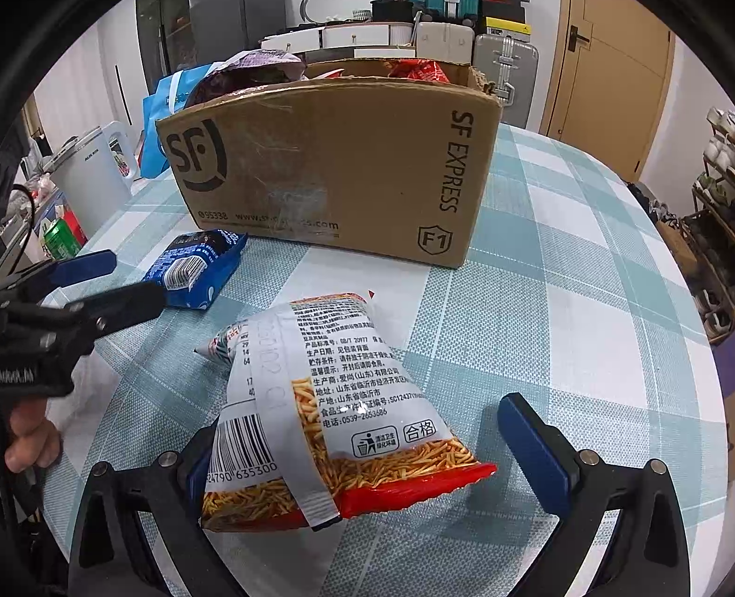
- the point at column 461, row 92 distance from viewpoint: 9.7 centimeters.
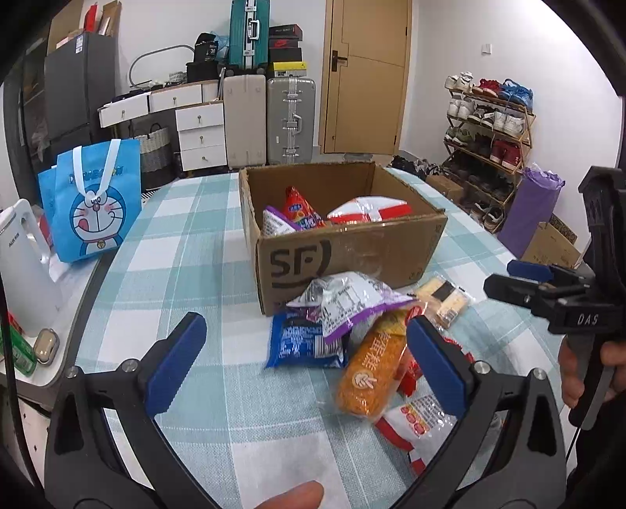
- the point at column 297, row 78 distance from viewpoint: 193.5 centimeters.
